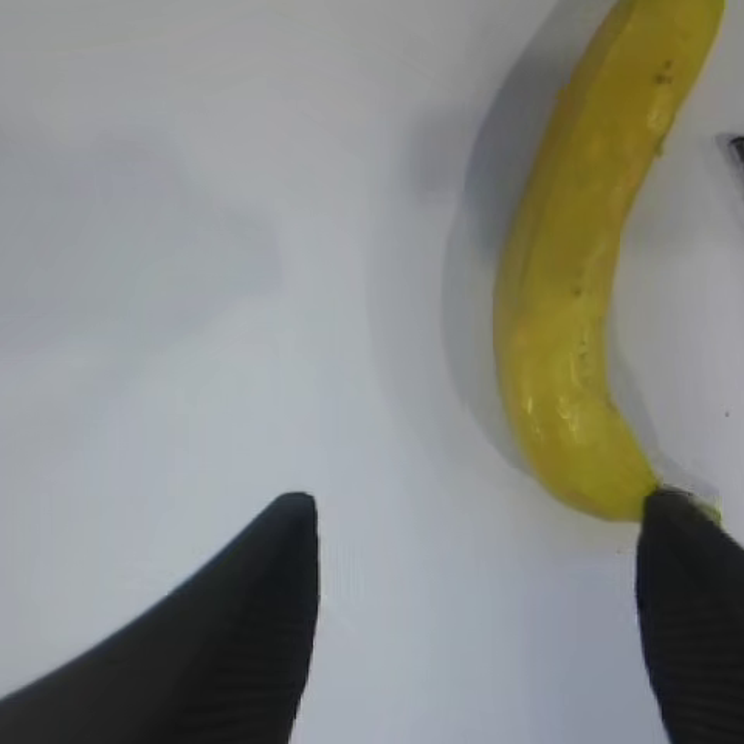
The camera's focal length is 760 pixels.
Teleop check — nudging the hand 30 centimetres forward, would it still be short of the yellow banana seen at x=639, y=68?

no

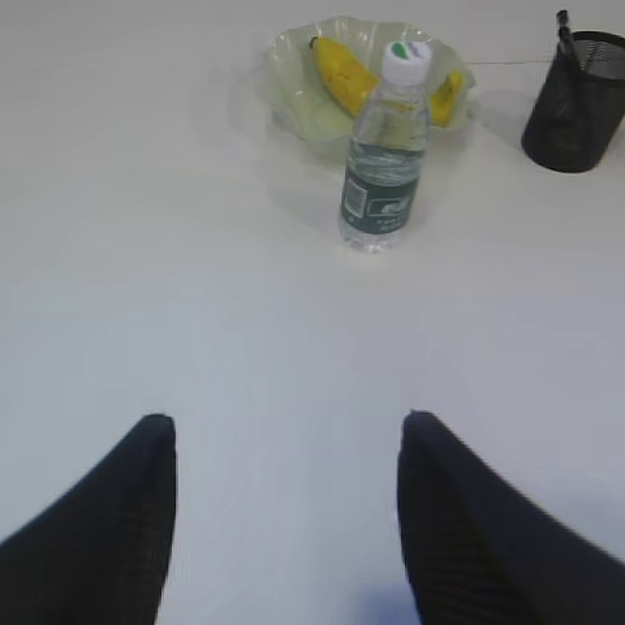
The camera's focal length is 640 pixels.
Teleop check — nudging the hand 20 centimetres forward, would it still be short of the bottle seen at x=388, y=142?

yes

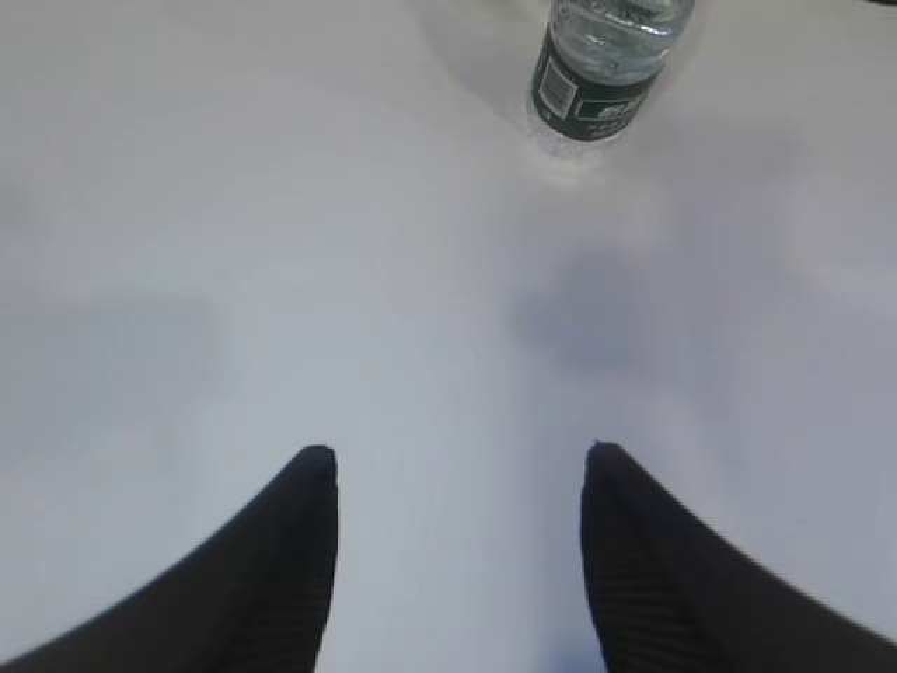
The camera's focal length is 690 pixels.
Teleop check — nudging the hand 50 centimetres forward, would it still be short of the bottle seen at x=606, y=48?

no

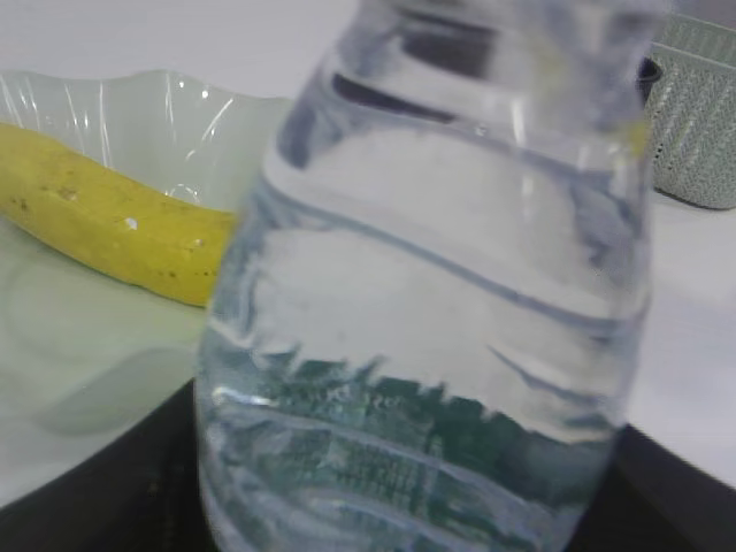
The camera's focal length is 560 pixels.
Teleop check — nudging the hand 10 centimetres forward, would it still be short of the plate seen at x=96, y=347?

no

